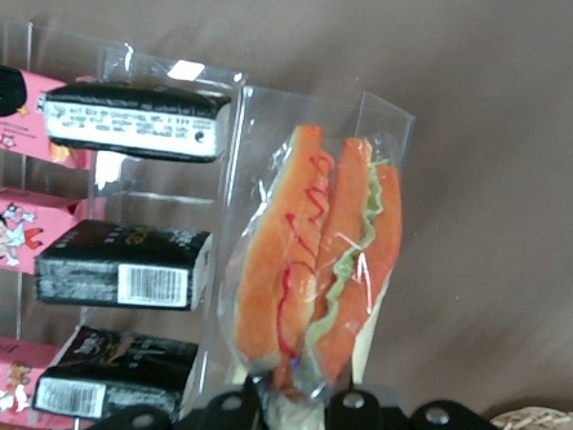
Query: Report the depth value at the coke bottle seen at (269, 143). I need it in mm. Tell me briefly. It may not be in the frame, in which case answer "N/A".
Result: N/A
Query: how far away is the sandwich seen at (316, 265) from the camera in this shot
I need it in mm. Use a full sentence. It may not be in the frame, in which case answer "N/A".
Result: From the viewpoint of this photo, the sandwich seen at (316, 265) is 146 mm away.
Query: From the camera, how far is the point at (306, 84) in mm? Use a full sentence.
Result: Seen from the camera, the point at (306, 84) lies at a depth of 353 mm.
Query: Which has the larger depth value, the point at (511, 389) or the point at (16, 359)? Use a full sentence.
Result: Of the point at (511, 389) and the point at (16, 359), the one with the larger depth is the point at (511, 389).
